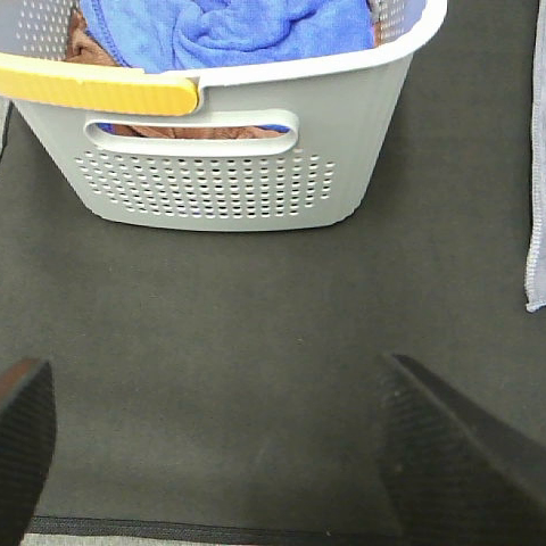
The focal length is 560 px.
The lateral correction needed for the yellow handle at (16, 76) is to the left.
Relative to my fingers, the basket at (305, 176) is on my right.
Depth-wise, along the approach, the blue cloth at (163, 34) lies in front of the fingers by 38.9 cm.
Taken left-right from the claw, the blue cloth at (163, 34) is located 3.3 cm to the left.
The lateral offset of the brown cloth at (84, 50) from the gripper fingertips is 9.4 cm to the left.
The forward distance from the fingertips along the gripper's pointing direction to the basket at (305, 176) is 25.0 cm.
